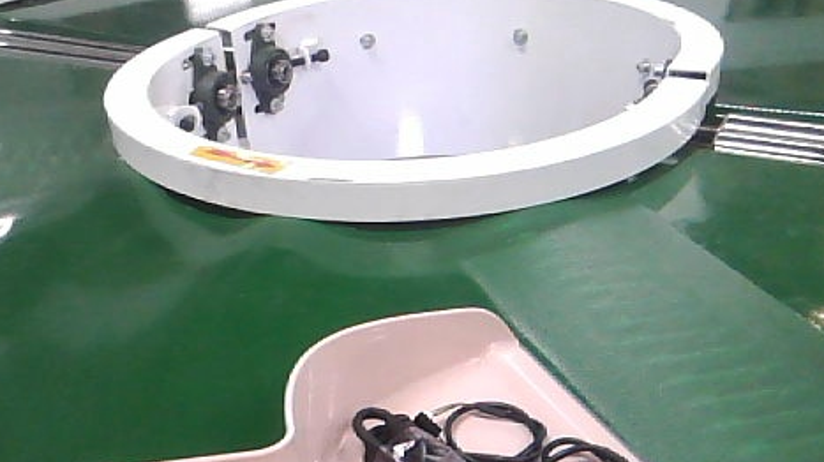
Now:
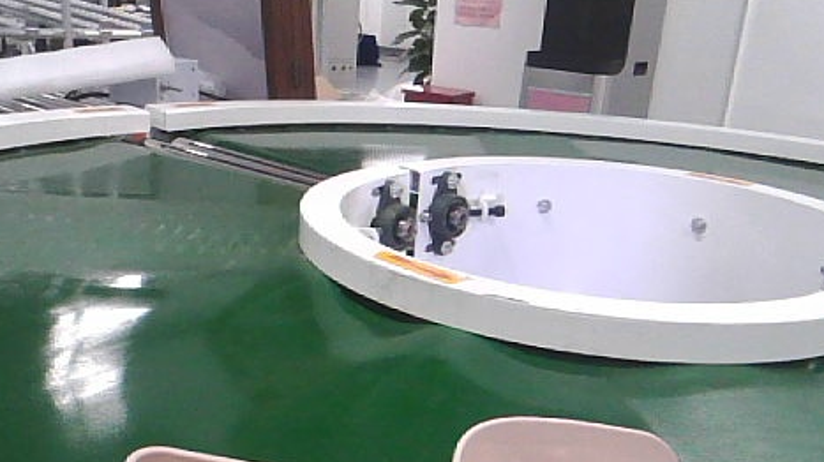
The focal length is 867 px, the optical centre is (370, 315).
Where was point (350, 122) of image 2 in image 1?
out of view
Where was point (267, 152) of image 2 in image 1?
[64, 25]
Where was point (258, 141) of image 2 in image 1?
[52, 12]
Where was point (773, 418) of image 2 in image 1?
[594, 253]
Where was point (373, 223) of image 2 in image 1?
[191, 98]
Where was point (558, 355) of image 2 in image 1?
[390, 226]
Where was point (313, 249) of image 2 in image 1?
[127, 151]
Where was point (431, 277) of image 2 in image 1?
[253, 169]
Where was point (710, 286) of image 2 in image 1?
[539, 98]
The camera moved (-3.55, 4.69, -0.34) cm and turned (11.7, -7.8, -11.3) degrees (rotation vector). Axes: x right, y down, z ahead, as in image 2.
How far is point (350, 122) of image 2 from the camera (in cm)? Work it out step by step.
Match in image 1: out of view, so can't triangulate
Depth by eye: about 160.6 cm
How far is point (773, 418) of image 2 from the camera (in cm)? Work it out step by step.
Match in image 1: (594, 253)
Lens distortion: small
Corrected for the turn = (594, 253) rotated by (-11.7, 7.8, 11.3) degrees = (719, 491)
Parallax in y = 491 - 418 = 73 px
Pixels from centre = 491 - 315 = 176 px
Depth = (focal length * move down - pixels from centre * move ahead) / parallax = (867 * 4.69 - 176 * (-0.34)) / 73 = (4066.23 - (-59.84)) / 73 = 4126.07 / 73 = 56.5 cm
